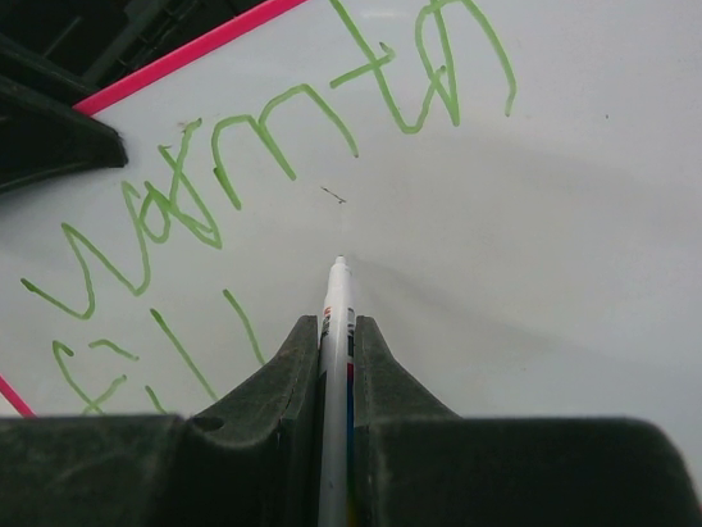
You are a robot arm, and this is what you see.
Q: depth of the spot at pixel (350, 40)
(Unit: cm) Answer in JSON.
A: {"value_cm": 16.8}
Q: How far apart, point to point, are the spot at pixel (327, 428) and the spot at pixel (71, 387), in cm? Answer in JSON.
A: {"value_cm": 17.7}
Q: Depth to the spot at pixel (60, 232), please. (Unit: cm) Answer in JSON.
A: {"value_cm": 19.9}
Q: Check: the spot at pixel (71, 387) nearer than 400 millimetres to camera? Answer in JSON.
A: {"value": true}
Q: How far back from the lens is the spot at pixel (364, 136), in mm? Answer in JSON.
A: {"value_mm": 179}
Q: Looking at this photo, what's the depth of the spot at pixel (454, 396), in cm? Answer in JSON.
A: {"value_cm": 22.1}
